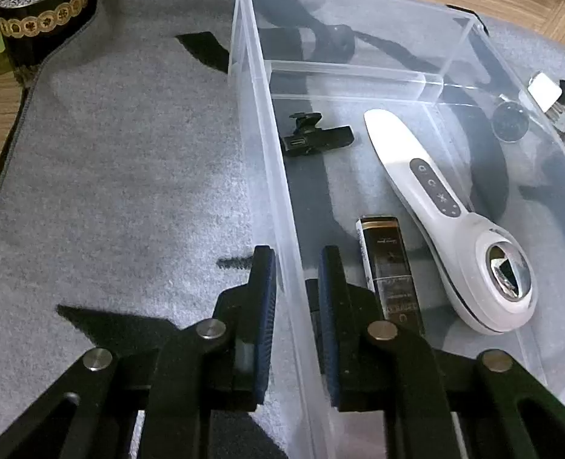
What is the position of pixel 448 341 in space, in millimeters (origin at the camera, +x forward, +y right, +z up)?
(173, 83, -60)

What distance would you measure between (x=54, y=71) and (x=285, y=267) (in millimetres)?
198

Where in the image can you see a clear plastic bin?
(422, 43)

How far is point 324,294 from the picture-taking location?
0.329 ft

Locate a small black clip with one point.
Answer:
[316,140]

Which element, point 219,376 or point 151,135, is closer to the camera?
point 219,376

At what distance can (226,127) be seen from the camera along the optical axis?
21.2cm

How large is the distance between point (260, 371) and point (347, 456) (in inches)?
3.99

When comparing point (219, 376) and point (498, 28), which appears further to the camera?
point (498, 28)

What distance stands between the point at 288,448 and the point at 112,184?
0.502 ft

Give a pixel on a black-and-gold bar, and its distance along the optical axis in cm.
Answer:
(385,264), 17.2 cm

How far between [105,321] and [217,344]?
3.88 inches

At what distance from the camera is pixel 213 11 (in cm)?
24.8

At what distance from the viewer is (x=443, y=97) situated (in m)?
0.247

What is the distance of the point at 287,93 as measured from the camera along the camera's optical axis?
0.233 m

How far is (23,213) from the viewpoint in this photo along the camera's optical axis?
16.3cm

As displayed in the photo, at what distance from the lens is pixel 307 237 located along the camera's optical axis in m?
0.188

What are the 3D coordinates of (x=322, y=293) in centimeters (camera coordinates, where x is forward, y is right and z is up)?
(10.3, 1.1, -1.8)

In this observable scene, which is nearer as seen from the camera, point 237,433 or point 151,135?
point 237,433

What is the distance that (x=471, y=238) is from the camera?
0.540 ft
